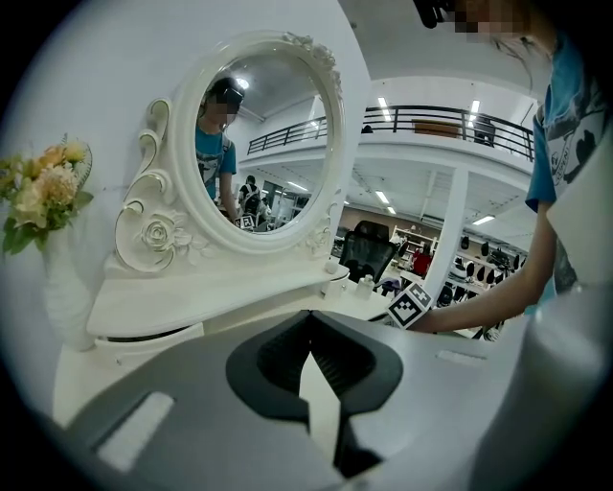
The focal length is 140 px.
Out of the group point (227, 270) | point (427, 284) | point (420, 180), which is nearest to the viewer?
point (227, 270)

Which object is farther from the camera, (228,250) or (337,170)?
(337,170)

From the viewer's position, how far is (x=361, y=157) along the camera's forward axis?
97.74 inches

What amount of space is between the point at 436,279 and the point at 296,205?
3.512m

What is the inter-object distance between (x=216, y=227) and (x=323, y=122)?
3.572 meters

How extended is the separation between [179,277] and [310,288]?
413mm

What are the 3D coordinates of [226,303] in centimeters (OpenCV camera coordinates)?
(-14.7, 10.8, 22.9)

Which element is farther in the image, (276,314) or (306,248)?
(306,248)

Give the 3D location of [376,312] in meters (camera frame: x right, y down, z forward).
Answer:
(0.260, 0.262, 0.490)

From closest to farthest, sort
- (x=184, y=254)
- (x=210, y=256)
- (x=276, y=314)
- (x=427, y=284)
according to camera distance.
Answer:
(x=184, y=254), (x=210, y=256), (x=276, y=314), (x=427, y=284)

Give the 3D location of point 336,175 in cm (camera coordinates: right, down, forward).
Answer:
(11.3, -26.9, 54.1)

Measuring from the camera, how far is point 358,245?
1.399m

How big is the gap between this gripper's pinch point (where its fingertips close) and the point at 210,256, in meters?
0.291

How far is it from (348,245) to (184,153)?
1436 mm

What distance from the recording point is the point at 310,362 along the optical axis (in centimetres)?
24.5

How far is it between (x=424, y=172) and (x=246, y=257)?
3.256 metres

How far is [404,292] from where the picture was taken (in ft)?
0.860

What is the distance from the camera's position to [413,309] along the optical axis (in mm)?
241

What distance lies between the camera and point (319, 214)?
0.533 m

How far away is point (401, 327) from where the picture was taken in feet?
0.812

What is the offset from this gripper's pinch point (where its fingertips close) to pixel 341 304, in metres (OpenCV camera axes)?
(0.112, 0.169, 0.383)

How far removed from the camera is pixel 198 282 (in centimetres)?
25.8

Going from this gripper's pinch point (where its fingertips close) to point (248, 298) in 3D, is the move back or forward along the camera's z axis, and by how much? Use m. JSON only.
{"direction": "forward", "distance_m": 0.155}

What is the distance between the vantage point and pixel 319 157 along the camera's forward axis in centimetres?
289.1

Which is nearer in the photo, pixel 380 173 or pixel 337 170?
pixel 337 170

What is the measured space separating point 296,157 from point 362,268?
310.0cm

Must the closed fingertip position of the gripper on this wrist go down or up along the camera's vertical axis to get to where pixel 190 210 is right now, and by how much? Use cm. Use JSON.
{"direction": "up", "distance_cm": 11.5}
